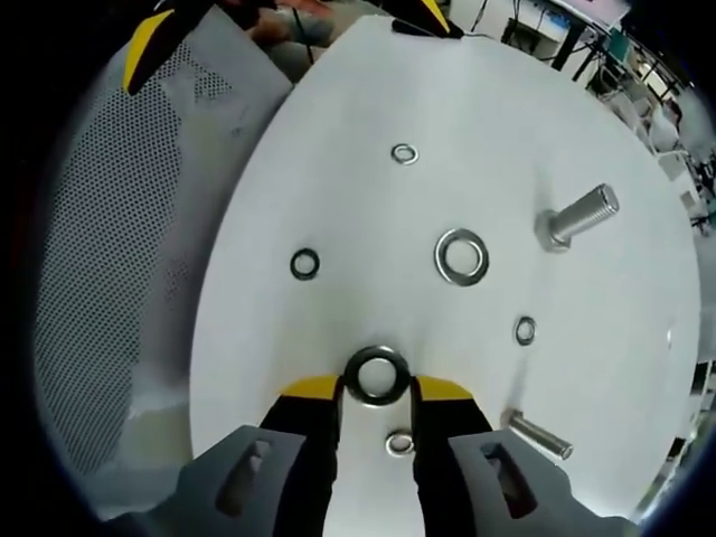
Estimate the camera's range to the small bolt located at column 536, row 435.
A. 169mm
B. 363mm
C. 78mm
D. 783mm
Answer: C
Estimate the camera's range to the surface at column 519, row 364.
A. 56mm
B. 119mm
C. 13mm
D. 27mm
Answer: B
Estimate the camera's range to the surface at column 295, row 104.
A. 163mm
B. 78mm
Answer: A
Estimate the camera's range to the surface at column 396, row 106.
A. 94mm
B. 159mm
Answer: B
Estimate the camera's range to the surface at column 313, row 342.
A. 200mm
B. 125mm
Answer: B
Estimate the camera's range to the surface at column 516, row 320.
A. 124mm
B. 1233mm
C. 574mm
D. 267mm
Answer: A
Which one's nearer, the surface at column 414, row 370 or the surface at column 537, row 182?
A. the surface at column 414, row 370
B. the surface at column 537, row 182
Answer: A
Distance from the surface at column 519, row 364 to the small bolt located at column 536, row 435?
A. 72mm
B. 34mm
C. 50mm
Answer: C
